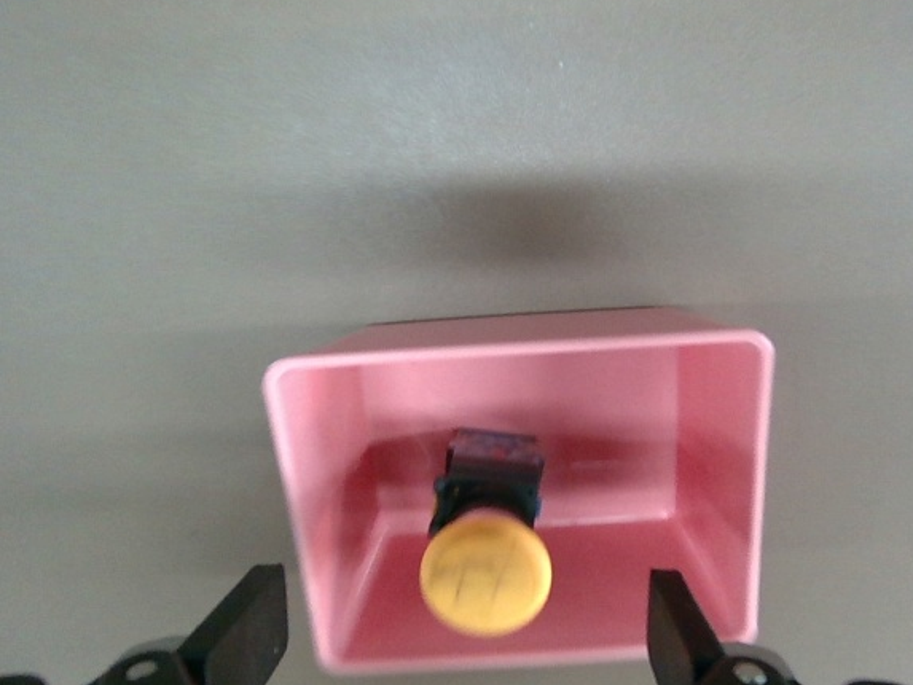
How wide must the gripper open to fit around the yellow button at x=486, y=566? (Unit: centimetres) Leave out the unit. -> 3.8
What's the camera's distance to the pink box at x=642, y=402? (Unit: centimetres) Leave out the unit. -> 25.5
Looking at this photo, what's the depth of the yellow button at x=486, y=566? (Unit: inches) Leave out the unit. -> 7.0
